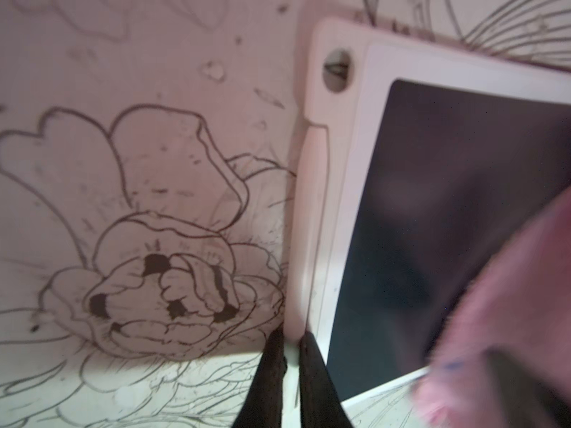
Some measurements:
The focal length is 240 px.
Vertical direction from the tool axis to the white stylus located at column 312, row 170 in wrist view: Up.
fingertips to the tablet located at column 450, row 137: Right by 4.8cm, then up by 7.3cm, then forward by 1.2cm.
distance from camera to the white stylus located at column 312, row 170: 6.3cm.
